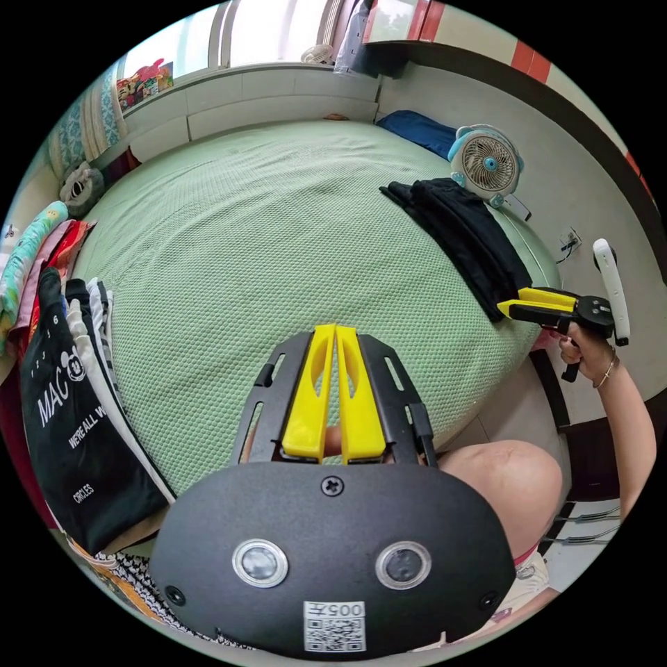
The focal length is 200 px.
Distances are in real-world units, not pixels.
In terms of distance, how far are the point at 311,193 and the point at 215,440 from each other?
19.79 inches

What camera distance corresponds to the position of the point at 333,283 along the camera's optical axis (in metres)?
0.30

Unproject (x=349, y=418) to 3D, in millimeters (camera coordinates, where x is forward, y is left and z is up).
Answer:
(73, -5, -31)

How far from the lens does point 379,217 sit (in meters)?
0.37

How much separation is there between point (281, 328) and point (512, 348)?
443 millimetres

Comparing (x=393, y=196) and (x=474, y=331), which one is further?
(x=393, y=196)

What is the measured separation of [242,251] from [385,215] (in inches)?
12.01

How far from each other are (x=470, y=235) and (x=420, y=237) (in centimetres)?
10.8

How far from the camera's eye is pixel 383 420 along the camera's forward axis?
7.2cm

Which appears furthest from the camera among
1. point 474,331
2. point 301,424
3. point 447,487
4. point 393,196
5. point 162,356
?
point 393,196

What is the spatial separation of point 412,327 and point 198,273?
0.36 m

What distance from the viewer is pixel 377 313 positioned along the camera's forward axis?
0.29 m

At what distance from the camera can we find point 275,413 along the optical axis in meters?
0.07

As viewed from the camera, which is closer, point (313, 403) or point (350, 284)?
point (313, 403)

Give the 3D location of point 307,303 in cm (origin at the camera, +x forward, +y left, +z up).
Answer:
(28.3, 4.4, 5.3)

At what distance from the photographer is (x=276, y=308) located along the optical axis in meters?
0.27

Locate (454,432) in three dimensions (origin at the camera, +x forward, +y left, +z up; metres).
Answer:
(0.270, -0.194, -0.154)

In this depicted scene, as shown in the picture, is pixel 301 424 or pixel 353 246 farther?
pixel 353 246

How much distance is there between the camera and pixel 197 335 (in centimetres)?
24.0

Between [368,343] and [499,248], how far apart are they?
1.458 ft

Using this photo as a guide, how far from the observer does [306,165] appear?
44.0cm

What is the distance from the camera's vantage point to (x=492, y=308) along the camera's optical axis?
0.31 metres

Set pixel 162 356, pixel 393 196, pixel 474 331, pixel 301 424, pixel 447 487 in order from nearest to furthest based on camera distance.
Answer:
pixel 447 487 → pixel 301 424 → pixel 162 356 → pixel 474 331 → pixel 393 196
